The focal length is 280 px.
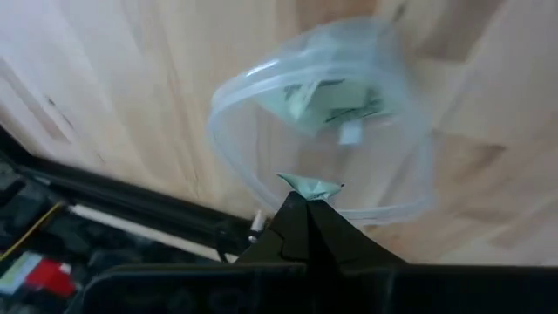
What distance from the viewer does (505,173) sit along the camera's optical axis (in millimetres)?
165

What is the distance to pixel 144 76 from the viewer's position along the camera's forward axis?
19.3 centimetres

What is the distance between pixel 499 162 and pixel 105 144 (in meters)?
0.32

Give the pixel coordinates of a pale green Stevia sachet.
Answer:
[310,184]

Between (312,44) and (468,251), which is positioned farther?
(468,251)

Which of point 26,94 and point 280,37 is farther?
point 26,94

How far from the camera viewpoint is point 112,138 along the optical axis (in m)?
0.27

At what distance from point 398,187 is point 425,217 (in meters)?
0.04

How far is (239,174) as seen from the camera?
24.6cm

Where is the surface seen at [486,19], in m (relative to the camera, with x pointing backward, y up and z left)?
(-0.112, 0.056, -0.082)

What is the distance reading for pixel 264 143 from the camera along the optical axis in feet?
0.69

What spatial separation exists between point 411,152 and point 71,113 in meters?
0.29

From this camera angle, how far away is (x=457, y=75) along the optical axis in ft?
0.43

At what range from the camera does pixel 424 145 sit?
16.7cm

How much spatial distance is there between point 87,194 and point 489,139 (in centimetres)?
42.5

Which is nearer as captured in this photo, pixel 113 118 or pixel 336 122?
pixel 336 122

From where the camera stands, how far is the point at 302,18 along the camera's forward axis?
0.434 feet

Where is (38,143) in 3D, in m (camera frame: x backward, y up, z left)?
(-0.325, 0.019, 0.282)
